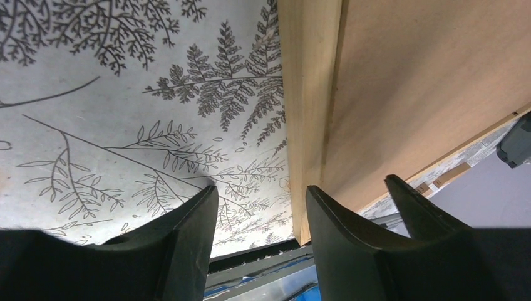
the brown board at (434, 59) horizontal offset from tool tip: 8.8 cm right
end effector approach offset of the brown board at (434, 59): 4.3 cm
